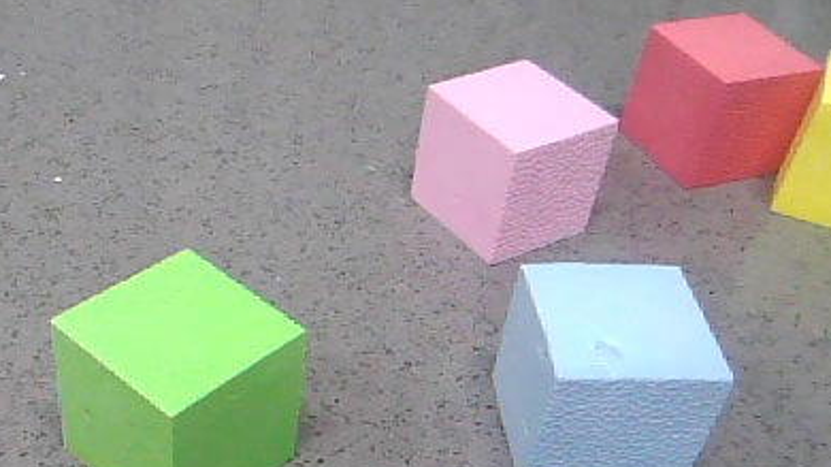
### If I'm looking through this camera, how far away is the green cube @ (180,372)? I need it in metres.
Around 0.327 m.

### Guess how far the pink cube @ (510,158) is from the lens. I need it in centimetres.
It's 44.5 cm away.

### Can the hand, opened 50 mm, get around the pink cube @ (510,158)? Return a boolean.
False

